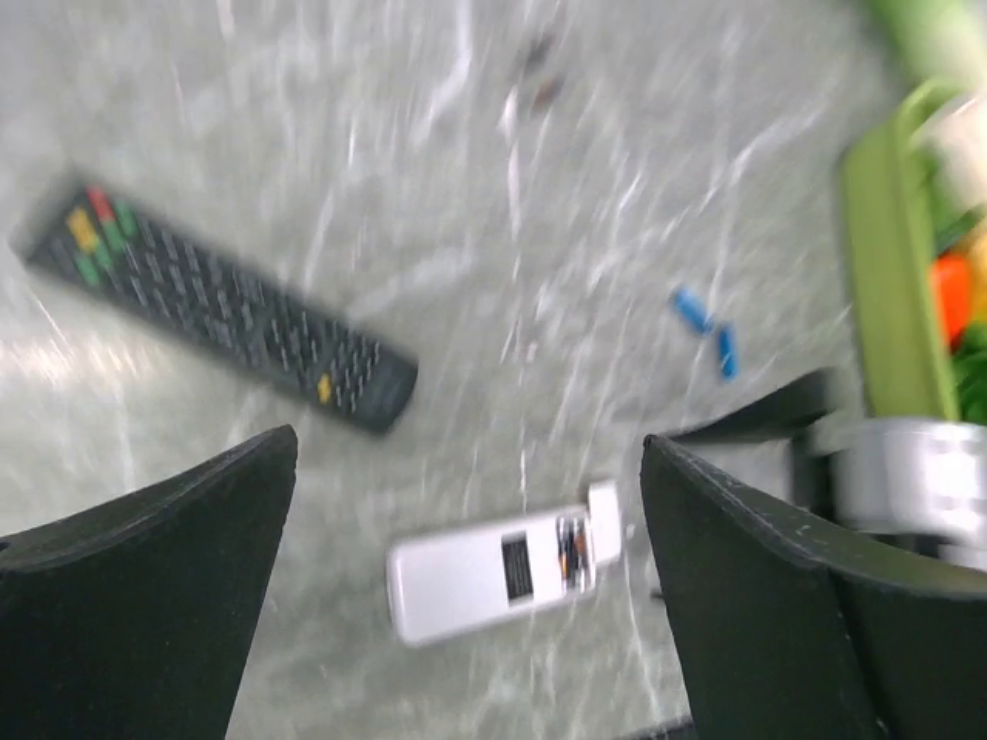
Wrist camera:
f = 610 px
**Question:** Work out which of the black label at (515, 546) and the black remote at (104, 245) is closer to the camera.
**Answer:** the black remote

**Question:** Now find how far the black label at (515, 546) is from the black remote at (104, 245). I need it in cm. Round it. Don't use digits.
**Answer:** twenty-six centimetres

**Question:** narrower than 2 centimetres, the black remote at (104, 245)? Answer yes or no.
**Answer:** no

